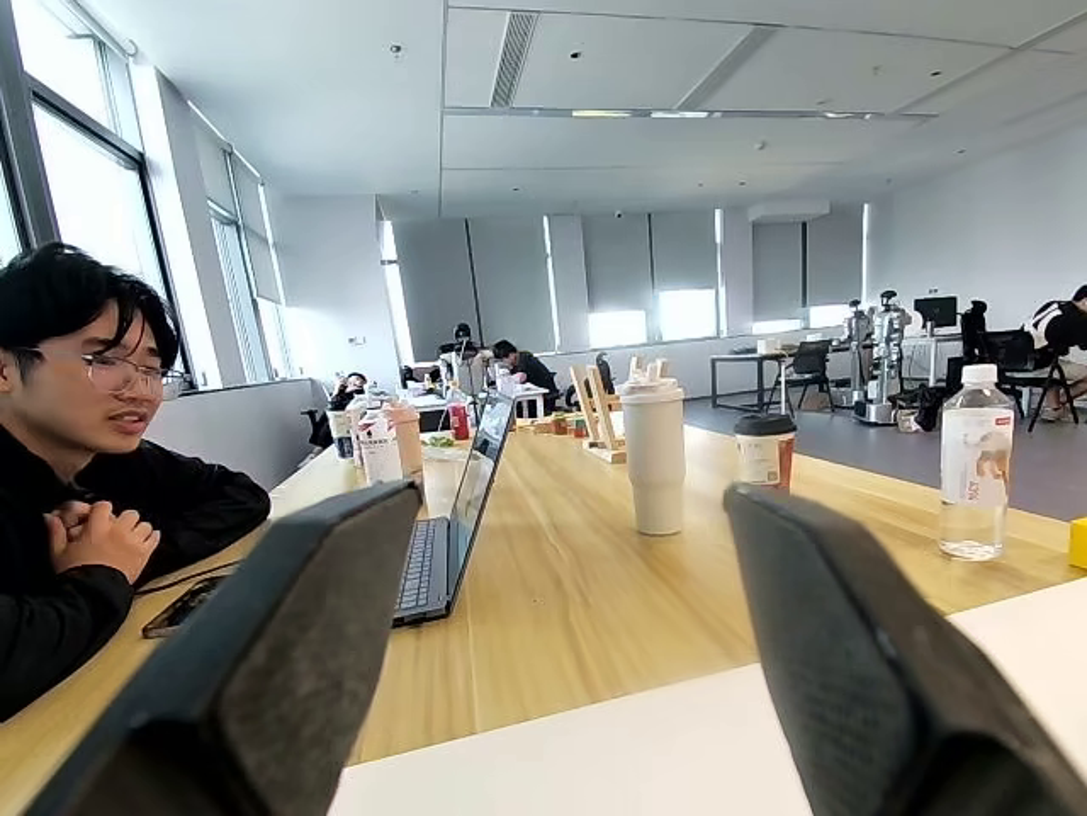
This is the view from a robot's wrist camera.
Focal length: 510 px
Question: Should the camera pan right to bring the lidded paper cup to the centre of the shot?
Answer: yes

Question: To move the lidded paper cup to the centre of the picture, should it be slid left or right?
Answer: left

